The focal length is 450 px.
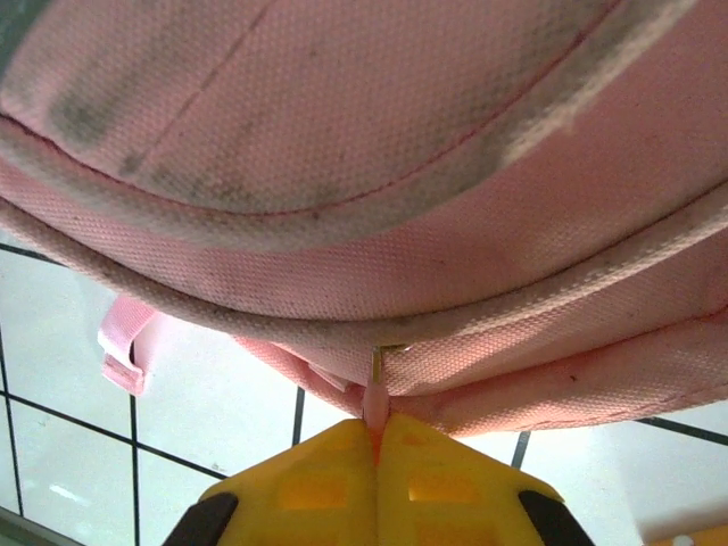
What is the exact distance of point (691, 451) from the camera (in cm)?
16.5

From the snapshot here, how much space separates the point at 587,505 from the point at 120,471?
255 millimetres

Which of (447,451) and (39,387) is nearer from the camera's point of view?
(447,451)

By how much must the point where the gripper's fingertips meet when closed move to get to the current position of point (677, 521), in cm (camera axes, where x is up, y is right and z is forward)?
(-6.0, 12.0, 8.0)

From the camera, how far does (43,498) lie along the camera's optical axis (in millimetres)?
300

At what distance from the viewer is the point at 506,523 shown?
0.182 feet

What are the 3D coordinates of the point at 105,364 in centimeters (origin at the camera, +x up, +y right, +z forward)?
(-4.8, -14.3, 24.6)

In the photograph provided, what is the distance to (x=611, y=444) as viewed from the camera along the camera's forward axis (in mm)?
174

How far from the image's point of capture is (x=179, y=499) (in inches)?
10.20

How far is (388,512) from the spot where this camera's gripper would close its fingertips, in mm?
35

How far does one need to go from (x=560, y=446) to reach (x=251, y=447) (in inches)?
5.81

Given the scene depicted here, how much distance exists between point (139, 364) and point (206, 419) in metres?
0.047

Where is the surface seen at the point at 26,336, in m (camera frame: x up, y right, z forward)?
(-0.034, -0.199, 0.263)

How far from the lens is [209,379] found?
22.8cm

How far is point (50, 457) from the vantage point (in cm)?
28.7

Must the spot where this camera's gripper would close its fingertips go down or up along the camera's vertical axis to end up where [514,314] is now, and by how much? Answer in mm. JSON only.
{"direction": "up", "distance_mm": 28}

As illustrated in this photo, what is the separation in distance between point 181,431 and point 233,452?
3.3cm

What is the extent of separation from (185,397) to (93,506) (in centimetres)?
12.6

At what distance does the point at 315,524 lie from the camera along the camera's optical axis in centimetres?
5.7

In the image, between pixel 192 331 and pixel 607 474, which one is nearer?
pixel 607 474

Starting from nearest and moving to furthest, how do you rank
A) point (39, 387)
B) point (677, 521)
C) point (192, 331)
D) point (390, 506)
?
point (390, 506) → point (677, 521) → point (192, 331) → point (39, 387)

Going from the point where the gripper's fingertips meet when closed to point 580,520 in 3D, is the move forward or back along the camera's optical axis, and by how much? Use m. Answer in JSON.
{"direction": "forward", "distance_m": 0.093}

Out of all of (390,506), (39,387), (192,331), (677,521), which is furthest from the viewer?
(39,387)

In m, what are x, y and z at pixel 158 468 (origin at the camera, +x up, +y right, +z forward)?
(-0.110, -0.118, 0.258)

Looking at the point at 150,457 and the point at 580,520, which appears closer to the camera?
the point at 580,520

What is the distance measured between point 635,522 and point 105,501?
0.294 metres

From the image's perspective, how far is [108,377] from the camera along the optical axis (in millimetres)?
248
